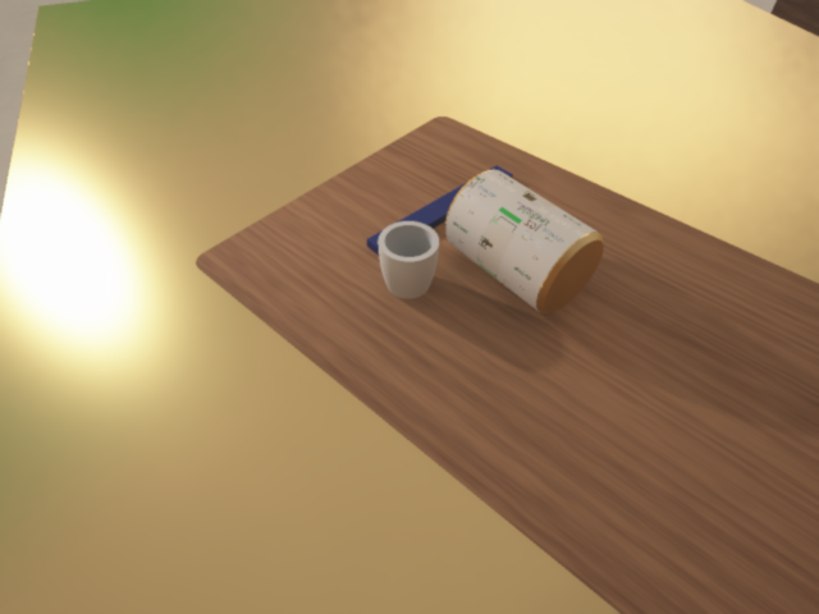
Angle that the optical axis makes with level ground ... 48 degrees
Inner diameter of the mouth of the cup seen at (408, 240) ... 38 millimetres
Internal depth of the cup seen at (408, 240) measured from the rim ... 43 millimetres
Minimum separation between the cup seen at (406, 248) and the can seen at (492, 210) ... 19 millimetres
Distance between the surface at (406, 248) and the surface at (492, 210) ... 79 millimetres
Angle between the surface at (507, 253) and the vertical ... 23 degrees
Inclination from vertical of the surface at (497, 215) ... 53 degrees
